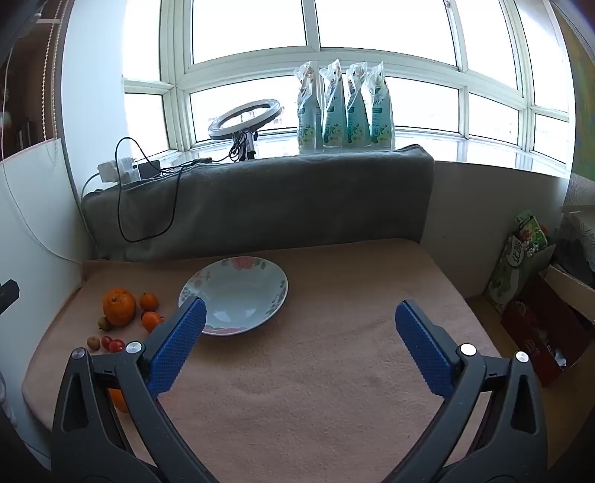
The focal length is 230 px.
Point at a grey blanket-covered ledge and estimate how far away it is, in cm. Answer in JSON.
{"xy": [260, 201], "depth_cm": 39.7}
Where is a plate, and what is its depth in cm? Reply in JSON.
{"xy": [234, 294], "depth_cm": 36.8}
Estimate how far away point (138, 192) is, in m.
0.370
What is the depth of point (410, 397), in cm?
18.5
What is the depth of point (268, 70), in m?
0.874
